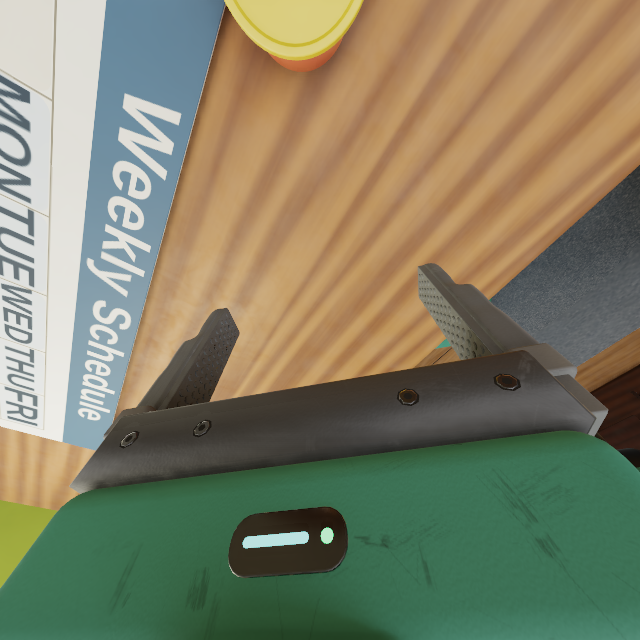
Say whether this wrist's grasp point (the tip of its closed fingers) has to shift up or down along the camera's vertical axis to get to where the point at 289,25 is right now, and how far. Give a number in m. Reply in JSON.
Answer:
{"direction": "up", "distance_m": 0.190}

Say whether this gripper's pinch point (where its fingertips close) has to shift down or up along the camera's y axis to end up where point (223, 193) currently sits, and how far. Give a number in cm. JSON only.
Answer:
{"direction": "up", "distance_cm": 14.3}

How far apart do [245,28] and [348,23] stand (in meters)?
0.070

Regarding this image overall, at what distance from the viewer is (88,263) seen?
0.351 m

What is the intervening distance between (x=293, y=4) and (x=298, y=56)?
0.025 metres

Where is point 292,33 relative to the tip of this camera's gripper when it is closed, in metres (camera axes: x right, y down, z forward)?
(-0.020, -0.187, 0.025)

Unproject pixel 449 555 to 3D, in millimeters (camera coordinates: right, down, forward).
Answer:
(17, 32, 35)

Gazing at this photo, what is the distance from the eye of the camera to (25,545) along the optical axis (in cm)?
111.4

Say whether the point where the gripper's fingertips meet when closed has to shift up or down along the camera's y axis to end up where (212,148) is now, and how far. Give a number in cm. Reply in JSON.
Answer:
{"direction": "up", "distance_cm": 18.1}

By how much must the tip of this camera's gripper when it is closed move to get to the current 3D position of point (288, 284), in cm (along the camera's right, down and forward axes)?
(-4.8, -4.2, 22.9)

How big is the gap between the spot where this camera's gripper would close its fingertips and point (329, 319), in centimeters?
26.5

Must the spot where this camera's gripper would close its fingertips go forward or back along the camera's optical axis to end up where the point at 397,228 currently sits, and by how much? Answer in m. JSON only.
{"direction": "forward", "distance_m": 0.185}

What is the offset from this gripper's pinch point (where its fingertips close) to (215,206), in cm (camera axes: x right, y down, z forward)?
(-13.1, -13.1, 16.9)

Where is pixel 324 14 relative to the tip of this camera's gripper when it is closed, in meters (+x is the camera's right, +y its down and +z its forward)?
(0.002, -0.194, 0.020)

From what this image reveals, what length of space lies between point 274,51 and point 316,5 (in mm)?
37

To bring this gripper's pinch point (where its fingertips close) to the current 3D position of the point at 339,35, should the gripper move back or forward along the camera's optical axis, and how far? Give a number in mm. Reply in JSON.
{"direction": "forward", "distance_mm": 25}

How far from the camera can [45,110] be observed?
26.0 centimetres

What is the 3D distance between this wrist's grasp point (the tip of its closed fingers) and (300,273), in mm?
228

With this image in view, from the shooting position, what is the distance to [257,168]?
11.76 inches

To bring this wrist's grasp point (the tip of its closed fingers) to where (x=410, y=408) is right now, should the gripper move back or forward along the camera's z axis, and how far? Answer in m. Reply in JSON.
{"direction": "back", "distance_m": 0.097}
